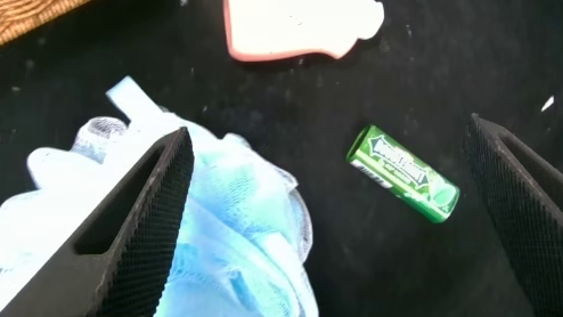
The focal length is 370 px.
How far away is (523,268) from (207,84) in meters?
0.20

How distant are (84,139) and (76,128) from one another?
0.07m

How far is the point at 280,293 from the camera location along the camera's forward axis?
0.14 m

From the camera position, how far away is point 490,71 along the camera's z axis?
0.998ft

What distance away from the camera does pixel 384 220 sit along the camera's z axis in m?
0.26

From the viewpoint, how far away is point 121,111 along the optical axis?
0.752 feet

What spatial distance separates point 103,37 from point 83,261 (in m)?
0.20

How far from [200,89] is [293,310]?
15.3 centimetres

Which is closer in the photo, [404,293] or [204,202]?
[204,202]

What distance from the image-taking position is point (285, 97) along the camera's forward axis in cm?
25.5

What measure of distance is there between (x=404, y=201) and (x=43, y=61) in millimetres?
250

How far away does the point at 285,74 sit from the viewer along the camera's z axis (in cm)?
25.9

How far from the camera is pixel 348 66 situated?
0.891ft

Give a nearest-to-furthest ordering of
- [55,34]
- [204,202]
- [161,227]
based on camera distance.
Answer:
[161,227] < [204,202] < [55,34]

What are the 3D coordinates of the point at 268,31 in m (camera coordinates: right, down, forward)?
(-0.008, -0.082, 0.235)

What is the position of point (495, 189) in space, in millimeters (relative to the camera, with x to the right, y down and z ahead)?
(60, 9, 101)

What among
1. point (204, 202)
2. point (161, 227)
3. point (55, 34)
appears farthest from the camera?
point (55, 34)

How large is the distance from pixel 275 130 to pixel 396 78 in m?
0.11

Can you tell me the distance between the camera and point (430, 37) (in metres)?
0.29

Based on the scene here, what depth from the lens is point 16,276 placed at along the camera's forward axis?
134mm

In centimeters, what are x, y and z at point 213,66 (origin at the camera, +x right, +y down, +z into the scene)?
(-4.5, -6.2, 24.8)

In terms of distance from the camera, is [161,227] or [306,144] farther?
[306,144]

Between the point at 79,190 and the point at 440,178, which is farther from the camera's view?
the point at 440,178
